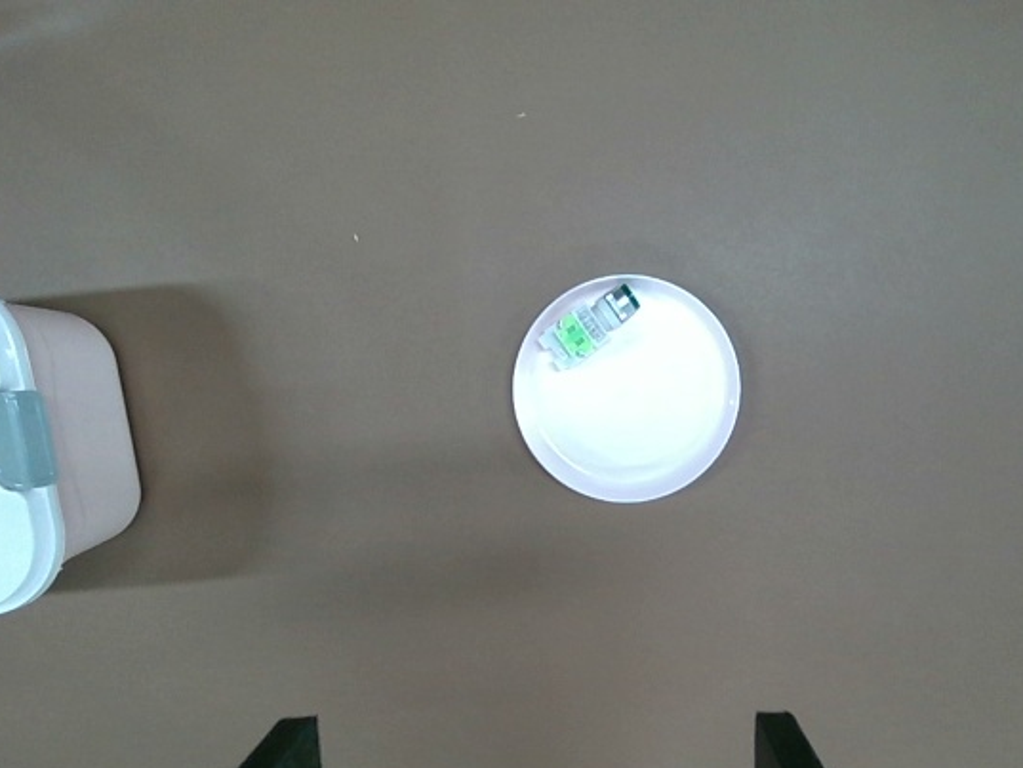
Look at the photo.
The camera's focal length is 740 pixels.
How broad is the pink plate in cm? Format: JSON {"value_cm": 18.6}
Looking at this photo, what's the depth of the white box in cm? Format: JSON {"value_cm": 48.8}
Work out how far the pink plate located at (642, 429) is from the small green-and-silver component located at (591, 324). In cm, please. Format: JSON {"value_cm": 9.9}
